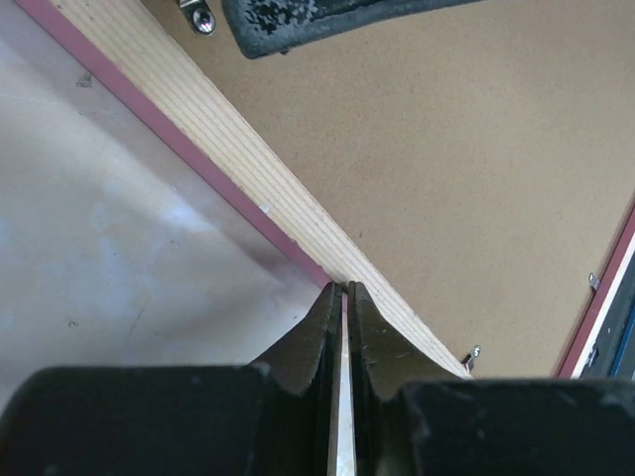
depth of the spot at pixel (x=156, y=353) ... 13 cm
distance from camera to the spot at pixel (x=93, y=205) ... 12 cm
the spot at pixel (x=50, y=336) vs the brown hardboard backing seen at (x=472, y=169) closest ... The spot at pixel (x=50, y=336)
